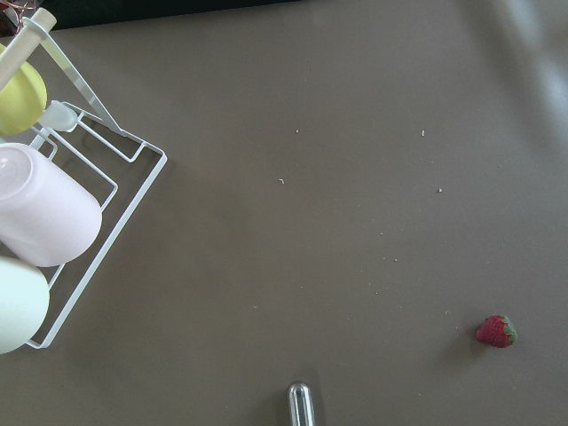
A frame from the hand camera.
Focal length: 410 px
Input: depth from camera for point (283, 355)
Give it in inches.
Output: Measured from the camera, point (283, 355) is 16.1 inches away.
Input: Is point (99, 210) out past 20 inches from the camera?
Output: no
Input: Please compute the straight-line distance between point (269, 347) and point (99, 210). Give it in inches.
Output: Point (269, 347) and point (99, 210) sit about 8.1 inches from each other.
